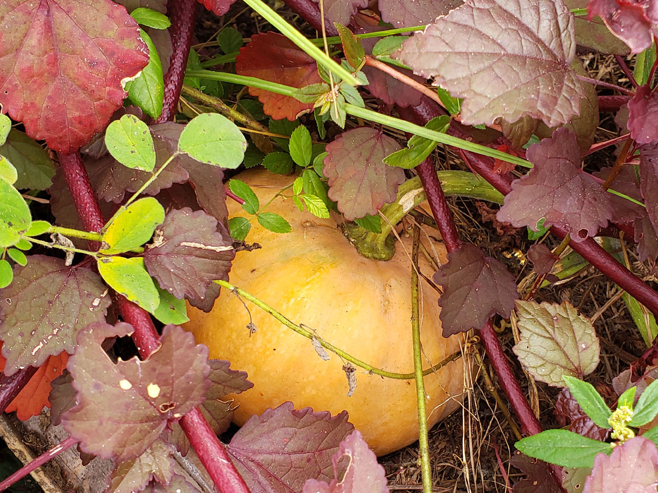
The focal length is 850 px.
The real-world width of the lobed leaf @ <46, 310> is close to 7.2 centimeters.
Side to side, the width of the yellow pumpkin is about 23.7 centimeters.
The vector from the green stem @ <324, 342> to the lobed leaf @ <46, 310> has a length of 17.7 centimeters.
